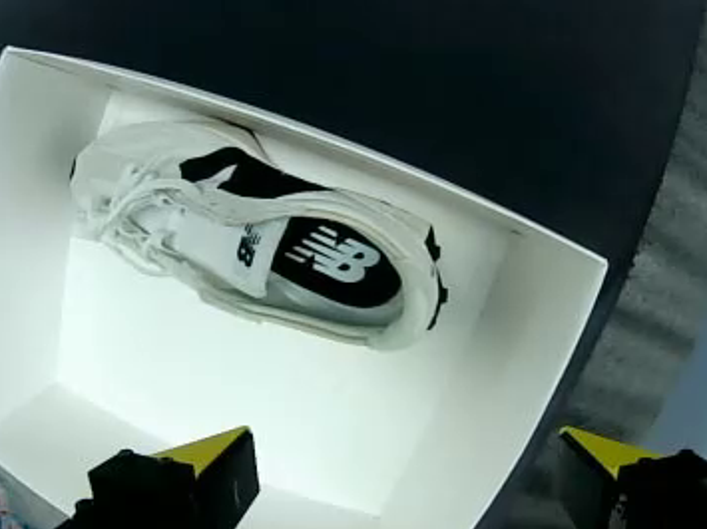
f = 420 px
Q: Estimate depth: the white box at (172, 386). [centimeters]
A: 34.8 cm
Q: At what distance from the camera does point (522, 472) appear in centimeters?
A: 34.6 cm
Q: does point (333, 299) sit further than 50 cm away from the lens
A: No
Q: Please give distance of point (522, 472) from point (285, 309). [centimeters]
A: 28.1 cm
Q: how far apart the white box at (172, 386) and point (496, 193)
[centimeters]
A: 32.4 cm
